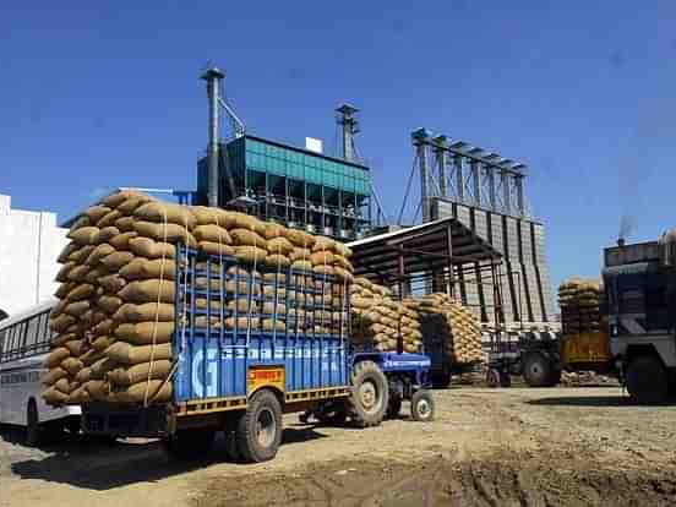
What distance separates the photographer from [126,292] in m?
8.13

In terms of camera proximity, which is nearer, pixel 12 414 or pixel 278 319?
pixel 278 319

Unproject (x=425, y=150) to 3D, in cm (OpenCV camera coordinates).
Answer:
(773, -913, 6117)

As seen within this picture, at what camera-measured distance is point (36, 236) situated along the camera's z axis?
2767 centimetres

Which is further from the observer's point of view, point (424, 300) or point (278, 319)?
point (424, 300)

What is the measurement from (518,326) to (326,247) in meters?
25.6

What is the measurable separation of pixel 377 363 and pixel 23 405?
6672 millimetres

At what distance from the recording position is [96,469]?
984 centimetres

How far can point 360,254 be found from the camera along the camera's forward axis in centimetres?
2994

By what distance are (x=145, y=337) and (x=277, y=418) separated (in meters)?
2.69

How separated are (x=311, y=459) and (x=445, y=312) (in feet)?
52.1

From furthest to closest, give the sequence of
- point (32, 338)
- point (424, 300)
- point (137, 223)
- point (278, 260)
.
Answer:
point (424, 300), point (32, 338), point (278, 260), point (137, 223)

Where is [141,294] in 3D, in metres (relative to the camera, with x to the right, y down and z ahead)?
(-2.26, 0.47, 8.05)

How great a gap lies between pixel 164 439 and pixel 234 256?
2870 mm

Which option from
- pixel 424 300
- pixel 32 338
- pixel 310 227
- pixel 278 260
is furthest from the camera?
pixel 310 227

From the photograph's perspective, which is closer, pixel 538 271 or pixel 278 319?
pixel 278 319

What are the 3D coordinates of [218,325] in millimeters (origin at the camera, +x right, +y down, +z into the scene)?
(-1555, 934, 9088)

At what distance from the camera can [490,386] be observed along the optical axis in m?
26.4

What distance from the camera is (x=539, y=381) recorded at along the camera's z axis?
24.5 meters

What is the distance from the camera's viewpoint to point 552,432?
37.6ft

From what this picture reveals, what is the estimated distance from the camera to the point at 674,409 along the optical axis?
1428cm

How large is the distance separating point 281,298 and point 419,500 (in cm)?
423

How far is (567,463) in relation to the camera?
842cm
